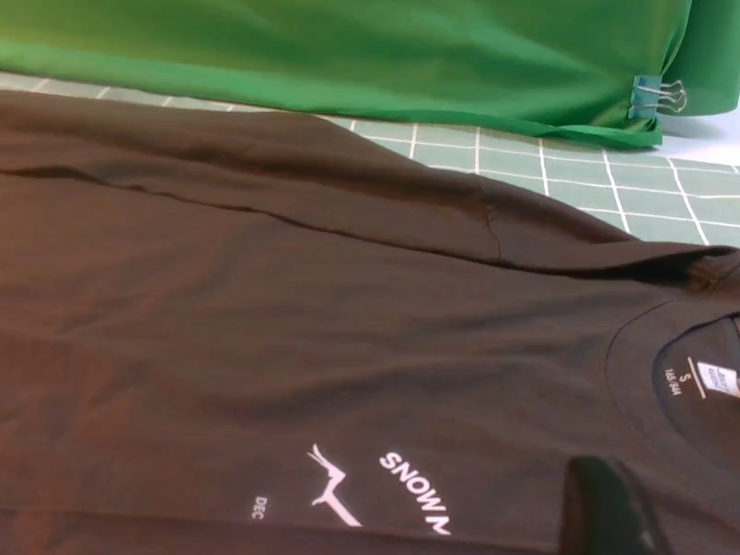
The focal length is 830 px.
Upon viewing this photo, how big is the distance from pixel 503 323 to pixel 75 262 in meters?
0.223

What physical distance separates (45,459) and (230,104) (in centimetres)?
40.1

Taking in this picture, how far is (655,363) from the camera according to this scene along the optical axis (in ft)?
1.324

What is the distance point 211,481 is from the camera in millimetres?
317

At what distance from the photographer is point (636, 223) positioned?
546 millimetres

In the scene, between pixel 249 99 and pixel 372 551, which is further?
pixel 249 99

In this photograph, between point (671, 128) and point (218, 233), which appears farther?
point (671, 128)

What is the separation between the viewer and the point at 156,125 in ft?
1.855

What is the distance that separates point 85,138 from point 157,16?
14.8 cm

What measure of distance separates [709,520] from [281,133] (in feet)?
1.192

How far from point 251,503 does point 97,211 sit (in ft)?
0.789

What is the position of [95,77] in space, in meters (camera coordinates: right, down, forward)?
(-0.216, -0.157, 0.672)

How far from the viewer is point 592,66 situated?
64.0 cm

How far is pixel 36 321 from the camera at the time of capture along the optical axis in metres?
0.394

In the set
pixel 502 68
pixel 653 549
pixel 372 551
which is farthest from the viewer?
pixel 502 68

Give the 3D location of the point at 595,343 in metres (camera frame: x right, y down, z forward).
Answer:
(0.112, 0.033, 0.413)

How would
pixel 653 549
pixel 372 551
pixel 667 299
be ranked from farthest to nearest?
pixel 667 299 → pixel 372 551 → pixel 653 549

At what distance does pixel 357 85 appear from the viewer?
2.180 ft

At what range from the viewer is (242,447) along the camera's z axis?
33.4cm

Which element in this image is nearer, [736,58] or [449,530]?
[449,530]

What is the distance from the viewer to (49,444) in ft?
1.079

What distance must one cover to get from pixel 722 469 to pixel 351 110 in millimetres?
414

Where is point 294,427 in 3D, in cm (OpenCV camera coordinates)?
(-3.1, 6.2, 34.5)
